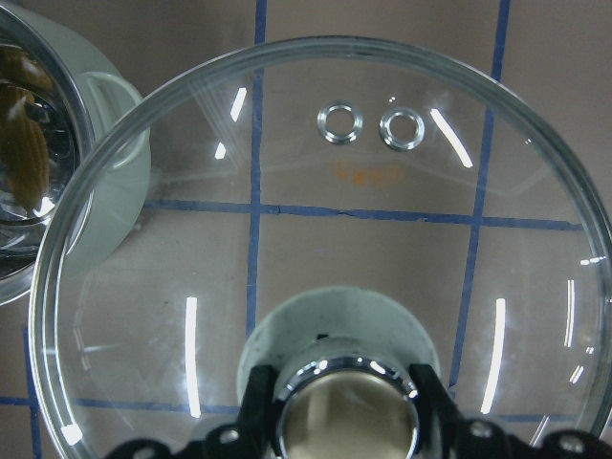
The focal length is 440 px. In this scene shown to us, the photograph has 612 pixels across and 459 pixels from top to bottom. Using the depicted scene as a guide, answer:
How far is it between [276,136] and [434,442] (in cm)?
36.5

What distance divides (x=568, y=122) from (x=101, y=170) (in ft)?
1.486

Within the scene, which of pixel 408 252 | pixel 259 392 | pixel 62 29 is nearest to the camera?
pixel 259 392

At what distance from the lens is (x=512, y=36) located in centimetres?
43.8

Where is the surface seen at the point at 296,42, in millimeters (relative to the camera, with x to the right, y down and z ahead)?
(-6, -76, 183)

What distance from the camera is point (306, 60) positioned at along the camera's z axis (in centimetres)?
18.8

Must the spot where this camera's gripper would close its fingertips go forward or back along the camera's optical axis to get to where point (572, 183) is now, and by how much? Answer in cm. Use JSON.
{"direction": "forward", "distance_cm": 3.0}

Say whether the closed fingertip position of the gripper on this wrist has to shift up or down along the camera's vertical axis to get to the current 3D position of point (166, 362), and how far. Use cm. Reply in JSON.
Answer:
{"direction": "down", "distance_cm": 9.0}

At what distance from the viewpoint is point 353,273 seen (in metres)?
0.483

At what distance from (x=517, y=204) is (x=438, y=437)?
0.406m

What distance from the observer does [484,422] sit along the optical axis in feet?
0.369

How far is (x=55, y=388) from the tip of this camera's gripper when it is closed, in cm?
12.5

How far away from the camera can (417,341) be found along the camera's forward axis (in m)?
0.155

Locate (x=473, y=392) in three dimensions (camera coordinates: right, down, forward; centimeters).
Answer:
(18.9, 19.4, 51.5)

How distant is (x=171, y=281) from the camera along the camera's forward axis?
49.3cm

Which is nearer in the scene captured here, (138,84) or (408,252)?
(138,84)

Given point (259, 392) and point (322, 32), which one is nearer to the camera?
point (259, 392)

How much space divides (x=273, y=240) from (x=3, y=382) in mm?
351

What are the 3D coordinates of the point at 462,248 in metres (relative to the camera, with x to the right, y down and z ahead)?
(0.164, 0.024, 0.481)

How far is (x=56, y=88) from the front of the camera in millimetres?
318

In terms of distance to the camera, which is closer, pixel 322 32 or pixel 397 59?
pixel 397 59

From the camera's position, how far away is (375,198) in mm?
467

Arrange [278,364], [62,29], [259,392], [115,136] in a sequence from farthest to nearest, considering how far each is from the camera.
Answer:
[62,29]
[115,136]
[278,364]
[259,392]

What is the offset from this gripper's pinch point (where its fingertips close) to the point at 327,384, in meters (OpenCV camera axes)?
(-0.006, -0.013, -0.029)

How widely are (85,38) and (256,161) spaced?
0.200 meters

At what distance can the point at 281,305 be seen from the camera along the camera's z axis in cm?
16.4

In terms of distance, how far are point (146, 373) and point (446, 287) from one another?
1.100 feet
